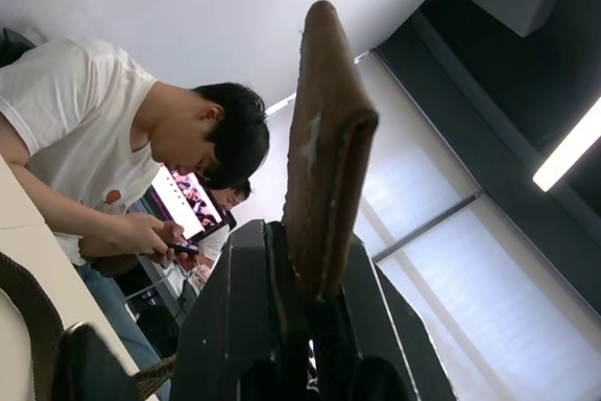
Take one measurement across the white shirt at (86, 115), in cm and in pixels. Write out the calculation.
Physical span ≈ 41.4 cm
Edge pixels: (39, 46), (140, 195)
Span in pixels = √((140 - 39)² + (195 - 46)²) = 180 px
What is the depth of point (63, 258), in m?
0.58
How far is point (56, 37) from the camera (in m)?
0.90
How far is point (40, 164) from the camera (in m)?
0.82
